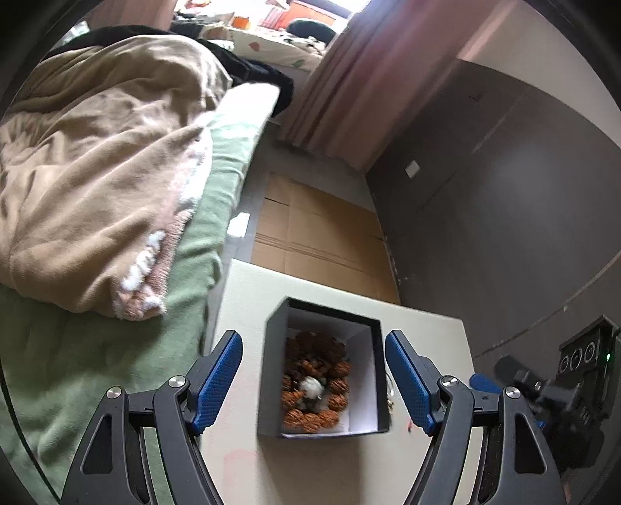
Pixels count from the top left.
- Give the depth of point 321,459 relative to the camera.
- Looks like 7 in.
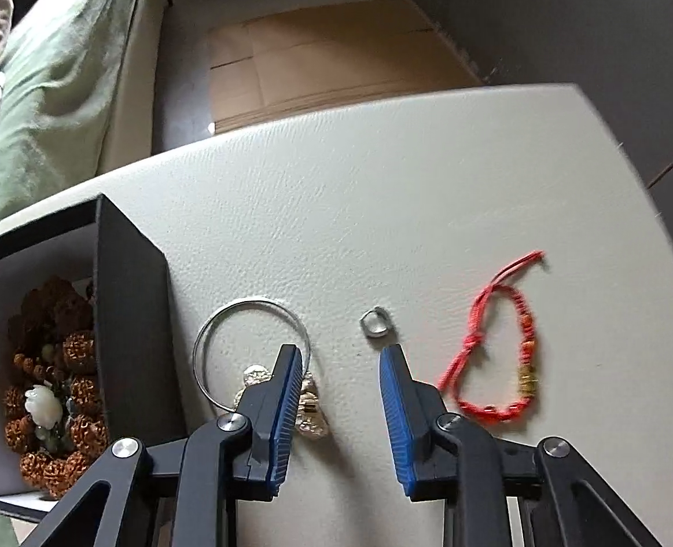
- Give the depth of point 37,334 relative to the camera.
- Looks like 5 in.
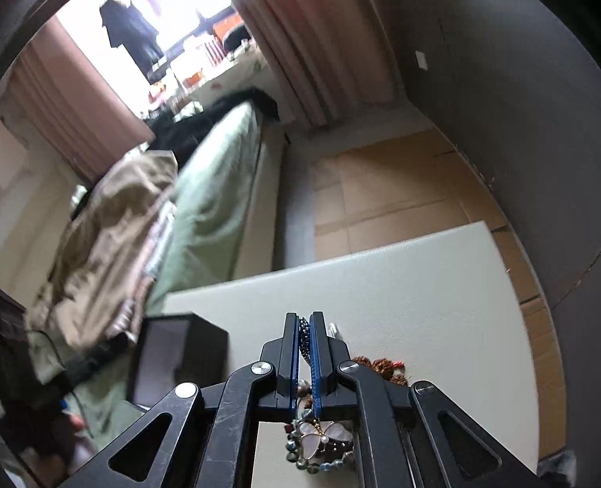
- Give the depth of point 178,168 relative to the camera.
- Looks like 30 in.
